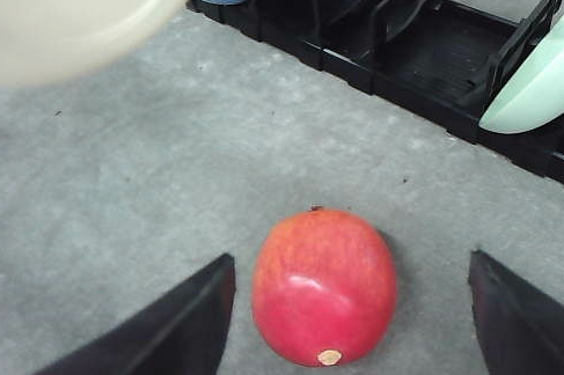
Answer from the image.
A grasp on the pomegranate requires a jaw opening of about 2.8 inches.
Seen from the camera, of the black plastic dish rack and the pomegranate the further one is the black plastic dish rack.
From the black plastic dish rack at (431,53) to the pomegranate at (323,276) it is 9.4 inches.
